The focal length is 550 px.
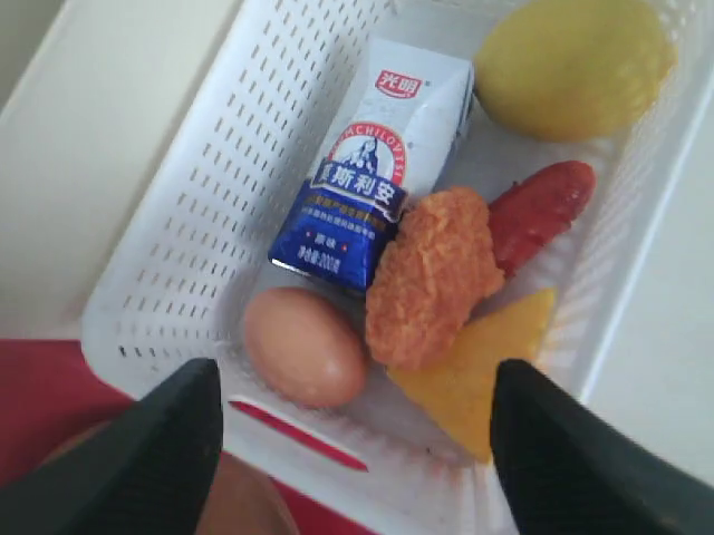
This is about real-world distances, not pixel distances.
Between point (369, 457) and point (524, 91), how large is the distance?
0.470ft

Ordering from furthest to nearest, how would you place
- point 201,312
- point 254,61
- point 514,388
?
1. point 201,312
2. point 254,61
3. point 514,388

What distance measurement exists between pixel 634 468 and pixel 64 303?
174mm

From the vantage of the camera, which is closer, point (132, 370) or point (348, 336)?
point (132, 370)

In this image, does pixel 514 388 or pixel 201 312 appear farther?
pixel 201 312

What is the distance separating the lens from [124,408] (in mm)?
254

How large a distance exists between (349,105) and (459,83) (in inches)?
1.68

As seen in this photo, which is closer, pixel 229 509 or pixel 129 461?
pixel 129 461

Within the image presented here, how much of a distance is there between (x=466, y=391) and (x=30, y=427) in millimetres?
212

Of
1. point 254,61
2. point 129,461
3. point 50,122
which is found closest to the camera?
point 129,461

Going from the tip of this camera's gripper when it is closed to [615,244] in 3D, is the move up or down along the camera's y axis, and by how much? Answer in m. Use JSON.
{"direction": "up", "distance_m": 0.034}

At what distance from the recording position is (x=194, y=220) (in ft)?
0.67

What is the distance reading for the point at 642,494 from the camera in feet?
0.23

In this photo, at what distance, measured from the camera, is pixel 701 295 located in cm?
21.7

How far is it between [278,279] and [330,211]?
65 mm

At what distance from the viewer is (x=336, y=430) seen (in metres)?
0.21

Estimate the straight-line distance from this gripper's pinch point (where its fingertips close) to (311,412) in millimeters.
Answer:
105

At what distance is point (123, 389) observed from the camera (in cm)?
16.8

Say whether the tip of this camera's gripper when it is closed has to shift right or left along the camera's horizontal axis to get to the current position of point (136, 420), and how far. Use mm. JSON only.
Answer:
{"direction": "left", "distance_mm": 36}

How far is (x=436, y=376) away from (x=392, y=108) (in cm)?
10.0

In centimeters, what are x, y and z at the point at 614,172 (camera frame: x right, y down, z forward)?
(10.6, -3.0, 22.6)

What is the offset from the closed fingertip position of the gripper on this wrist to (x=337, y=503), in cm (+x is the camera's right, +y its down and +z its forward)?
(-0.6, 3.5, 2.8)

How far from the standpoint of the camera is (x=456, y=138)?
0.740 feet

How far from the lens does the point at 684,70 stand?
0.17 m

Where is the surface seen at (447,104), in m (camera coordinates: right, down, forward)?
(0.035, -0.054, 0.209)

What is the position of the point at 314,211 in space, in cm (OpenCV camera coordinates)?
(-1.5, -1.3, 20.8)

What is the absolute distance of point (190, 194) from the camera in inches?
7.71
